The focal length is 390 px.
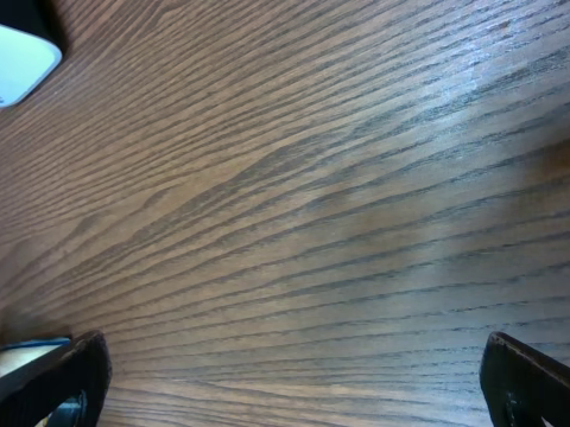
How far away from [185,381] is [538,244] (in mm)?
215

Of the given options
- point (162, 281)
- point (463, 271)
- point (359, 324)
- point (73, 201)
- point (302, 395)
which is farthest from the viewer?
point (73, 201)

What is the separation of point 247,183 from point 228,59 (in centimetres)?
5.8

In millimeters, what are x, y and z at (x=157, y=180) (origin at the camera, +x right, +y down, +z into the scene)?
(-72, -18, 219)

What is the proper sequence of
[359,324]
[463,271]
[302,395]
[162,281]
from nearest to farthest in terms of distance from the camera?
[463,271], [359,324], [302,395], [162,281]

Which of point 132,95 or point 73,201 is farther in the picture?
point 73,201

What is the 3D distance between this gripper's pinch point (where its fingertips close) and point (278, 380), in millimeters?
126

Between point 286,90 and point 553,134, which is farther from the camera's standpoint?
point 286,90

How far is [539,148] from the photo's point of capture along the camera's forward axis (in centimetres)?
12.6

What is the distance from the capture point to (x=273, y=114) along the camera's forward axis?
0.174 meters

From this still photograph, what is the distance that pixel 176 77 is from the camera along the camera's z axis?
0.196m

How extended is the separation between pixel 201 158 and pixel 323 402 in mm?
140

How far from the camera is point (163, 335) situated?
0.815ft

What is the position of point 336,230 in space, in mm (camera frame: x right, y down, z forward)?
(23, 8, 171)

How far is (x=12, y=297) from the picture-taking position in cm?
34.2

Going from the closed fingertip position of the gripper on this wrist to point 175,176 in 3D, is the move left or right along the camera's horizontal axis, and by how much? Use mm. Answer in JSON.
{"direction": "left", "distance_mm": 62}

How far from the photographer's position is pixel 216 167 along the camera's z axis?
0.644ft

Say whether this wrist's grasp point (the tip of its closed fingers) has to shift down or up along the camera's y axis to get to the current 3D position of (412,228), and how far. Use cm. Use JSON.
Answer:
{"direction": "up", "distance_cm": 2.8}

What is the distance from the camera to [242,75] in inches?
6.95

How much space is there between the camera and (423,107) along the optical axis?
0.465 ft

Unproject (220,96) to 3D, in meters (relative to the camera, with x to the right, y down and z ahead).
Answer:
(-0.031, -0.056, 0.186)

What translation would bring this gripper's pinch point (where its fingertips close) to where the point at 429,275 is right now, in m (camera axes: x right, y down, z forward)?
(0.057, -0.009, 0.060)

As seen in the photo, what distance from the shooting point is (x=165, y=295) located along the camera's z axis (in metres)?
0.239

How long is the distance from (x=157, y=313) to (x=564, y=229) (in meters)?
0.220

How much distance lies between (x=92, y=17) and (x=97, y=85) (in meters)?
0.037

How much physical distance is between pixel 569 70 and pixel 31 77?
0.916ft

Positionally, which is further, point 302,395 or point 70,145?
point 70,145
